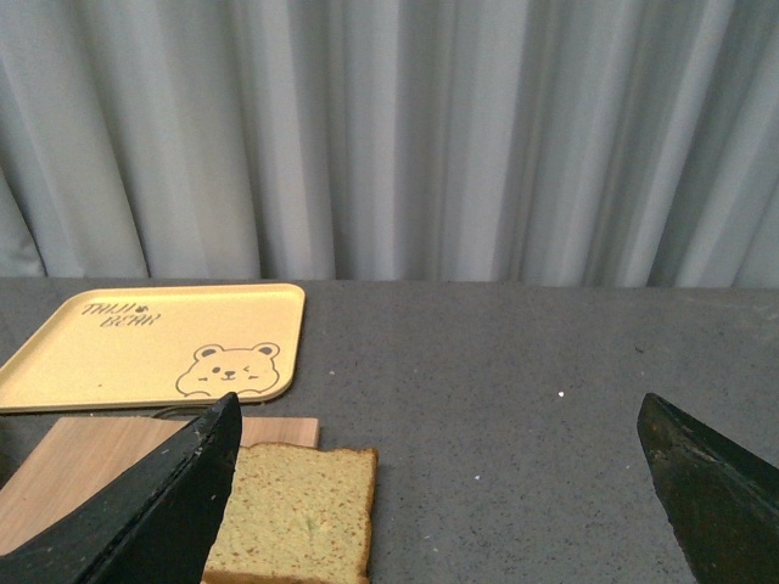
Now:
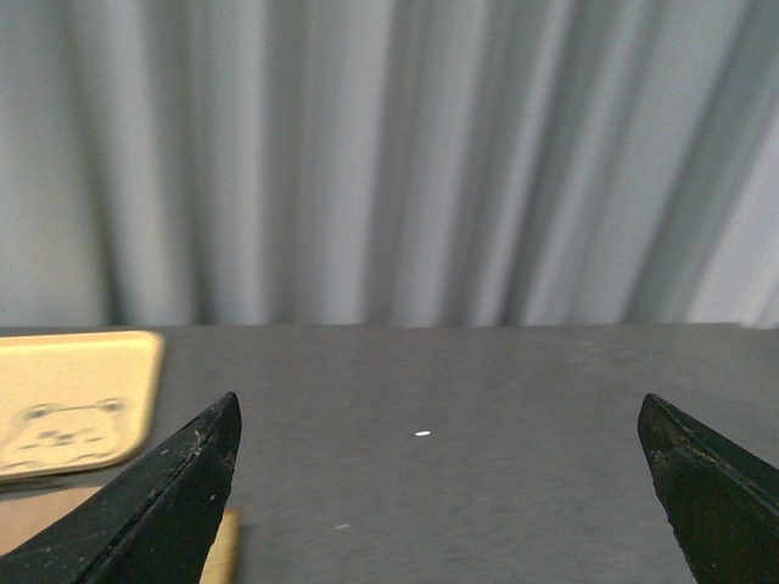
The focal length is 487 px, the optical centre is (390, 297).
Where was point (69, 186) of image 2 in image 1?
[228, 151]
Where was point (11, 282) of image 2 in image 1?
[185, 239]
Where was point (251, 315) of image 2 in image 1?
[387, 271]
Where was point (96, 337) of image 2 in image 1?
[252, 288]
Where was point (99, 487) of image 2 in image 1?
[258, 418]
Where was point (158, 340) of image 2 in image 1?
[304, 292]
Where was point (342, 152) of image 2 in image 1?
[480, 101]
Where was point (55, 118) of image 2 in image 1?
[216, 88]
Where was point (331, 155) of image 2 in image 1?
[468, 104]
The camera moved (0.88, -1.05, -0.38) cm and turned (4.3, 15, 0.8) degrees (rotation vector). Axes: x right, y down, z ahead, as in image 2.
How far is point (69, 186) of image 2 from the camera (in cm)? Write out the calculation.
Same point in image 1: (228, 151)
Lens distortion: small
Without the rotation = (228, 151) rotated by (-4.3, -15, -0.8) degrees = (72, 177)
Disparity in y = 177 - 186 = -9 px, too small to triangulate
Depth by eye ≈ 56.2 cm
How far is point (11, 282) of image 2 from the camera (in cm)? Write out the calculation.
Same point in image 1: (185, 239)
Lens distortion: small
Without the rotation = (185, 239) rotated by (-4.3, -15, -0.8) degrees = (13, 274)
Disparity in y = 274 - 282 = -8 px, too small to triangulate
Depth by eye ≈ 58.5 cm
